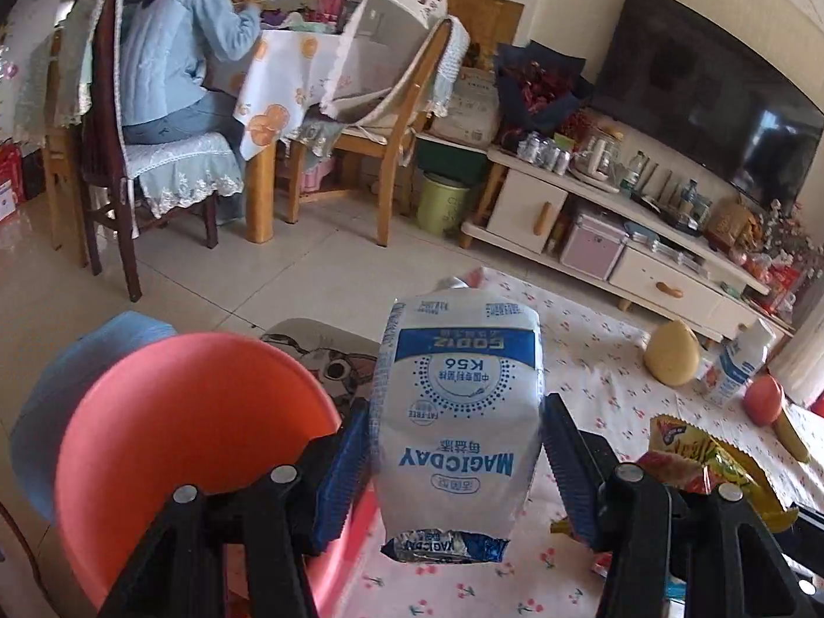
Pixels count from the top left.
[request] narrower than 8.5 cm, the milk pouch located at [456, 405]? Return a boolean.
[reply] True
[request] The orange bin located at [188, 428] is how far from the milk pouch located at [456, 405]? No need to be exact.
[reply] Around 27 cm
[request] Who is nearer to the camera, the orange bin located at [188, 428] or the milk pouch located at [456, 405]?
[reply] The milk pouch
